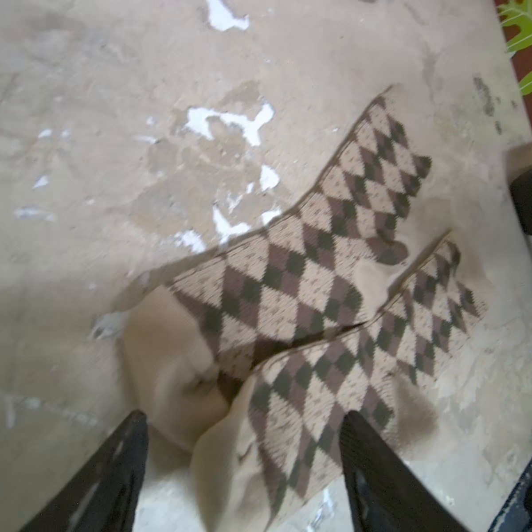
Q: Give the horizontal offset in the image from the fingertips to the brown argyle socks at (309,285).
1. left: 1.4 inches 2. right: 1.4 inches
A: 2
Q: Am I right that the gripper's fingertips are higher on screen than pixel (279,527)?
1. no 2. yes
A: 2
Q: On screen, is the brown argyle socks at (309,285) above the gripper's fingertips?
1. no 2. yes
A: 2
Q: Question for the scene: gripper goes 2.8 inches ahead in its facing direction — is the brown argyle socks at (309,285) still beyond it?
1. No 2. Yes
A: 2
